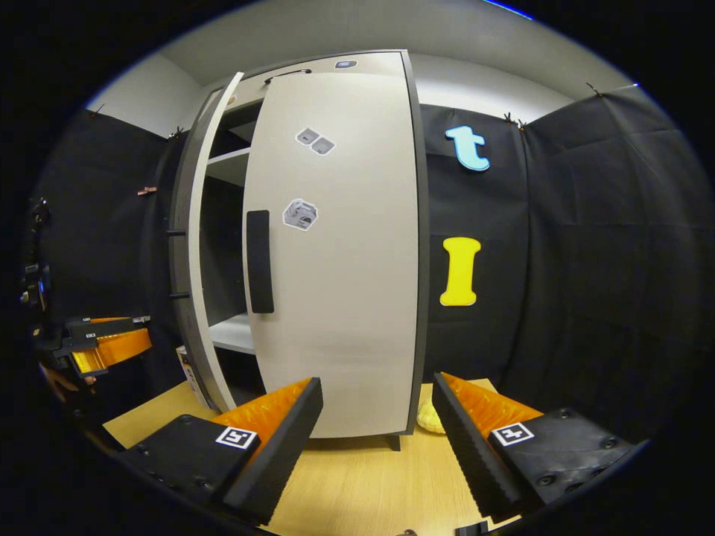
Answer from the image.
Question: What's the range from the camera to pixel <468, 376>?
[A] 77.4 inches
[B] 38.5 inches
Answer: [B] 38.5 inches

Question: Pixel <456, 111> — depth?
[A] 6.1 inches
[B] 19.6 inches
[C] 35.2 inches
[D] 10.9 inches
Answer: [C] 35.2 inches

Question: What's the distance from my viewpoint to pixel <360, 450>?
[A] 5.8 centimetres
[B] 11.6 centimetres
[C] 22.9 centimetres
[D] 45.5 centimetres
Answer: [D] 45.5 centimetres

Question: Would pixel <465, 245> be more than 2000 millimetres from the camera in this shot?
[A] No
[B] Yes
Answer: [A] No

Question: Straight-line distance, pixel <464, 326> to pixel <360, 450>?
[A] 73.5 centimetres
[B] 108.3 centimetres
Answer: [A] 73.5 centimetres

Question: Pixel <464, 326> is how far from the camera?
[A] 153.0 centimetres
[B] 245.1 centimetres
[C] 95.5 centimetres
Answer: [C] 95.5 centimetres

